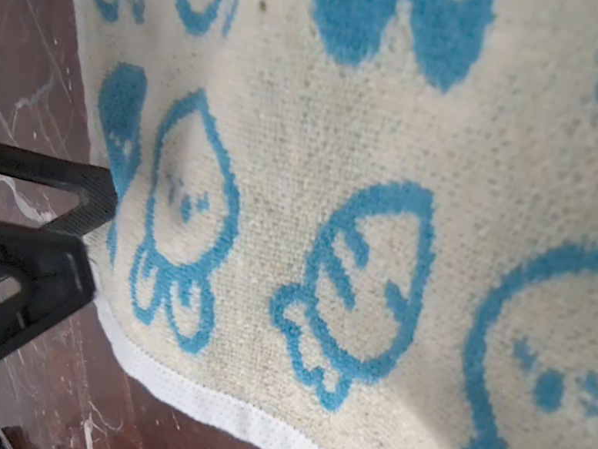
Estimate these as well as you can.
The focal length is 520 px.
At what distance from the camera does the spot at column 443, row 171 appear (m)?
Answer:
0.10 m
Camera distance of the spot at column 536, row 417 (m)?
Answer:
0.09 m
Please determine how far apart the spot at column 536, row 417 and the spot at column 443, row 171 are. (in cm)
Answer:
5 cm
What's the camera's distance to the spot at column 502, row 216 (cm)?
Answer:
9 cm
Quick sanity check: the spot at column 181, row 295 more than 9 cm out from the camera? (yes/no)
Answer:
yes
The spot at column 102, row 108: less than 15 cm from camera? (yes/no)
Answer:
no
